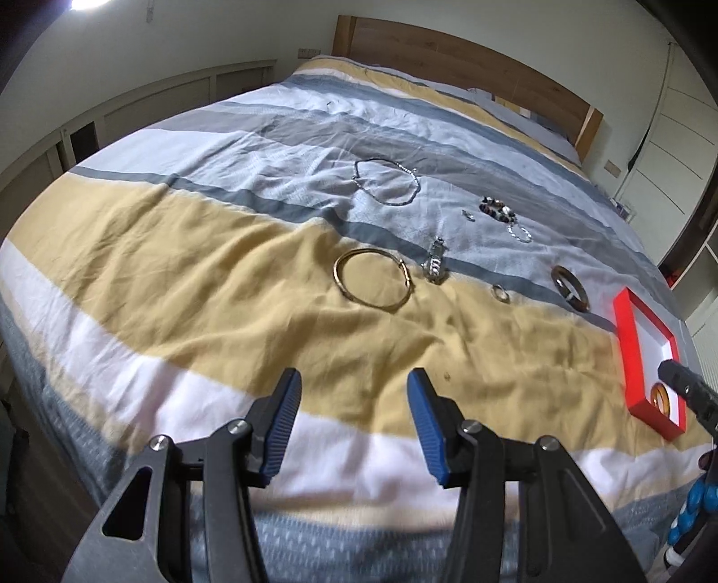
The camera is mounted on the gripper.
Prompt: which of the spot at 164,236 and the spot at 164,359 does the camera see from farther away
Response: The spot at 164,236

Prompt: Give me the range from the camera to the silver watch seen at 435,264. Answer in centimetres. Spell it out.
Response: Twenty-six centimetres

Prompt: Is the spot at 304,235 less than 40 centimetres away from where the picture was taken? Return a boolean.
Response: True

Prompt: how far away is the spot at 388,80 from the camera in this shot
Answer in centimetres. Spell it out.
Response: One hundred four centimetres

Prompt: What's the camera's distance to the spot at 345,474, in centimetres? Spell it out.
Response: Fourteen centimetres

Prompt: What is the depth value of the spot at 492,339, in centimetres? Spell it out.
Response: Twenty-one centimetres

